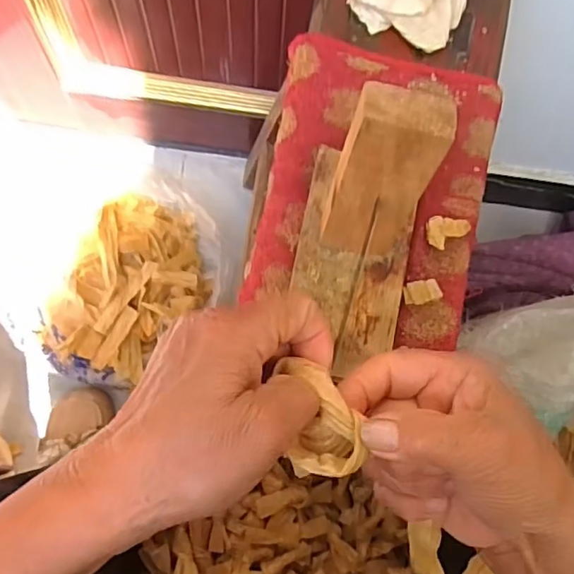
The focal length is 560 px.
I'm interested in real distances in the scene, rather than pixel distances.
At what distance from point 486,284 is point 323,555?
0.366m

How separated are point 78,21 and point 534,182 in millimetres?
634

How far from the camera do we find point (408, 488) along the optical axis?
23.4 centimetres

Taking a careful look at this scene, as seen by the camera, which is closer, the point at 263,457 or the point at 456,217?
the point at 263,457

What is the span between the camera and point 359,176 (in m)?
0.288

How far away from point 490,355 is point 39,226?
65.4 centimetres

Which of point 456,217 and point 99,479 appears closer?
point 99,479

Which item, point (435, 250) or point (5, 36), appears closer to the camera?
point (435, 250)

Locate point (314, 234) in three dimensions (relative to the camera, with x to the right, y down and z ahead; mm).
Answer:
(19, -30, 367)

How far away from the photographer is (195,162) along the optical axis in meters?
0.896

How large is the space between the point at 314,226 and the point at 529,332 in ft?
0.938

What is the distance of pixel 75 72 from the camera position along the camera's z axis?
77.6 cm

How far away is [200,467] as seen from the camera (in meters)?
0.192

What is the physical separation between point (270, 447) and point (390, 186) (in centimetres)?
15.6

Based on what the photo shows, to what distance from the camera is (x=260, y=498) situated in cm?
49.0

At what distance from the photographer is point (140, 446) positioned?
19.9 centimetres

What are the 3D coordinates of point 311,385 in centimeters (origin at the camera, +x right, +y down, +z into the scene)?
(1.0, 4.2, 22.5)

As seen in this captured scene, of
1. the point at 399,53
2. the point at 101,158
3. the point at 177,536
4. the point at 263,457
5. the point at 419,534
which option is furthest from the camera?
the point at 101,158

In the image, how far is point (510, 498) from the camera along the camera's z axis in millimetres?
210

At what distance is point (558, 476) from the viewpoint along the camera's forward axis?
213 millimetres

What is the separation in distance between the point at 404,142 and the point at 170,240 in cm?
58.6

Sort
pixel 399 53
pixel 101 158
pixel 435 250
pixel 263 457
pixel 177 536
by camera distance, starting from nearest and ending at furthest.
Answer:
pixel 263 457
pixel 435 250
pixel 399 53
pixel 177 536
pixel 101 158

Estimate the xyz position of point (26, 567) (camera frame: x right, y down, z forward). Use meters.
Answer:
(-0.095, 0.102, 0.192)
